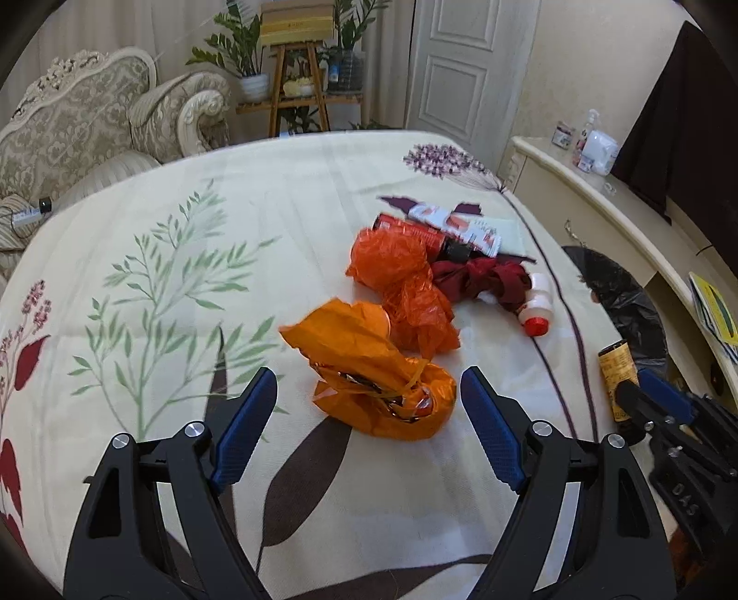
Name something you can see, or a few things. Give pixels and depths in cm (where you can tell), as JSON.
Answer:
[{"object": "dark red can", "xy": [415, 231]}, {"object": "red cap", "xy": [537, 327], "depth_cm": 15.9}, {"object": "cream floral cloth", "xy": [231, 259], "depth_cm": 19.6}, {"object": "red-orange bag", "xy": [401, 277], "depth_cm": 15.0}, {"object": "crumpled orange bag", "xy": [374, 369], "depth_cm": 10.3}, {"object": "armchair", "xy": [92, 125]}]

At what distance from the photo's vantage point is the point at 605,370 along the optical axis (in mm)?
142

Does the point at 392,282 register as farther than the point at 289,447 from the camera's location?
Yes

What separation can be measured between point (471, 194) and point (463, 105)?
1.669 m

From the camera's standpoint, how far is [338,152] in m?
0.313

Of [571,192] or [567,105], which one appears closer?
[571,192]

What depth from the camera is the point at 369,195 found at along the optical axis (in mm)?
256

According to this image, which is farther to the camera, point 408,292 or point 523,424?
point 408,292

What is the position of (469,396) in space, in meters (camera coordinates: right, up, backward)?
(0.039, -0.039, -0.103)

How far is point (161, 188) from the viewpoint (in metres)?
0.267

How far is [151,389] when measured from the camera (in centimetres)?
12.8

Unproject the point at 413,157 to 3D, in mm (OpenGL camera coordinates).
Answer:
(53, 172, -314)

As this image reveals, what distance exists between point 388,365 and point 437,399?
1.14 inches

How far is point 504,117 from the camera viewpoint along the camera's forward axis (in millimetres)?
1232

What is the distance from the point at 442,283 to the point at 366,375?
8.9 cm

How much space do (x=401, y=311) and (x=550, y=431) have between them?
9.3 cm

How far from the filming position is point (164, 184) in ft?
0.894

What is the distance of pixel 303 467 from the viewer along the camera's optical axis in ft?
0.382
